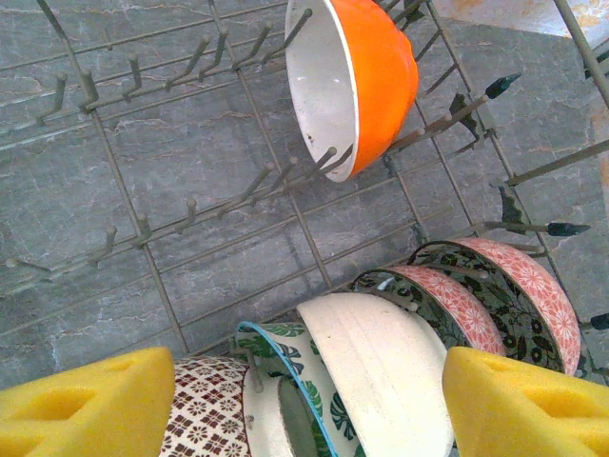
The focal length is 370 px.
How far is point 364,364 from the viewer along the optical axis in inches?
6.66

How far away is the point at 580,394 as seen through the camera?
0.068 meters

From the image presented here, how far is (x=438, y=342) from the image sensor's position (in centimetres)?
19.6

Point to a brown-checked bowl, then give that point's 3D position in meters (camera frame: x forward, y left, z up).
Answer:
[205,414], at (0.165, 0.046, -0.085)

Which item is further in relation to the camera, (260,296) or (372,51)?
(260,296)

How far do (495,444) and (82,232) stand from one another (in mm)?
296

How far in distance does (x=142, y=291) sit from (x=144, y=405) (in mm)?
222

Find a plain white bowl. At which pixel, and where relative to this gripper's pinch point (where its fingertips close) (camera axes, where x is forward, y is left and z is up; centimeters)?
[381, 376], offset (7.4, -3.2, -3.3)

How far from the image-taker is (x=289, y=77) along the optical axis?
0.910 ft

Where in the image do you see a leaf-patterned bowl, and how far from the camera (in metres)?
(304, 376), 0.172 metres

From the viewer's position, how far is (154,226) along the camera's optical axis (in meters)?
0.291

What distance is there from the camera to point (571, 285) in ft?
1.179

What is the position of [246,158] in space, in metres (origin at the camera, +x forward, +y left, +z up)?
(0.316, 0.052, 0.057)

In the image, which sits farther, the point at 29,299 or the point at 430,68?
the point at 430,68

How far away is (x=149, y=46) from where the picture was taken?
0.317 metres

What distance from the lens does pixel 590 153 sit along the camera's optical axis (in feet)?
0.686

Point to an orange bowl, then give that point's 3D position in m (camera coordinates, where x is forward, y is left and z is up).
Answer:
(357, 81), at (0.180, -0.024, 0.070)

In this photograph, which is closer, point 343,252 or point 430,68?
point 343,252

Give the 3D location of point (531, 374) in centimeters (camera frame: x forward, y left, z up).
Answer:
(7.5, -4.5, -3.0)

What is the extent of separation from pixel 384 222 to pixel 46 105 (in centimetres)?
29.3

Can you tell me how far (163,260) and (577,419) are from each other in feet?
0.905
